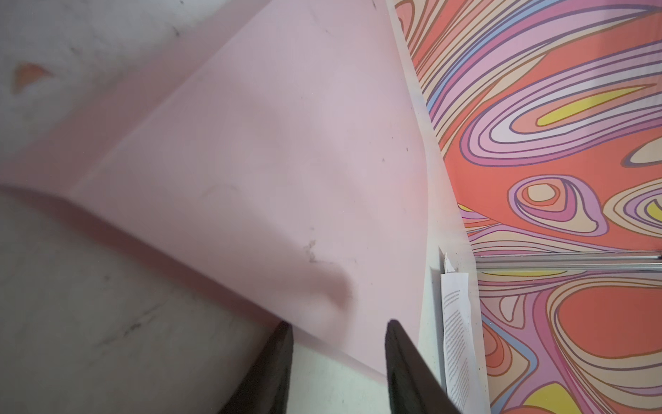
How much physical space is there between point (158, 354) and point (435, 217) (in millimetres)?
369

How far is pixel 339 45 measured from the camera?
0.505 feet

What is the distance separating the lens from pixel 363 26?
0.211 m

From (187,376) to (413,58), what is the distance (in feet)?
1.645

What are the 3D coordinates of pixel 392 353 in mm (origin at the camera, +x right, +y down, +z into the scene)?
(21, 48, 84)

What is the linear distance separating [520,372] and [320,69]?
2.670 feet

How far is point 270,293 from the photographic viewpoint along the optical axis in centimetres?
9.5

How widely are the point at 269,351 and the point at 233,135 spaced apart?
69 millimetres

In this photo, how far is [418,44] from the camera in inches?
16.14

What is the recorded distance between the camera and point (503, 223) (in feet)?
2.160

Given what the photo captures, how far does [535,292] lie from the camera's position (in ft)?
2.227

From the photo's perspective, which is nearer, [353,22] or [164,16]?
[164,16]

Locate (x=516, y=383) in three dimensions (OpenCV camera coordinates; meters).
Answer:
(0.459, 0.410, 0.592)

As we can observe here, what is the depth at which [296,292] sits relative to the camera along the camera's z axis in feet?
0.350

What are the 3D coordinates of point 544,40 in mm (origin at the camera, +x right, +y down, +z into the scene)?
(337, -246, 366)

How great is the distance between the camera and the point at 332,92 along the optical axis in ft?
0.446

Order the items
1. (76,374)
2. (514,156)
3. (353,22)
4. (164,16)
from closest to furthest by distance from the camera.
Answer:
1. (76,374)
2. (164,16)
3. (353,22)
4. (514,156)

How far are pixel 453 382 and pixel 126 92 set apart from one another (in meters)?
0.399

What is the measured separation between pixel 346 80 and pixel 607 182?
680 mm

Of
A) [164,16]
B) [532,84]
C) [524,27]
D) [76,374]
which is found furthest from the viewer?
[532,84]

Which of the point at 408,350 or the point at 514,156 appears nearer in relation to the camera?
the point at 408,350

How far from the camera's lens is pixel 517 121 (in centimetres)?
46.1

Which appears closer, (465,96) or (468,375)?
(468,375)
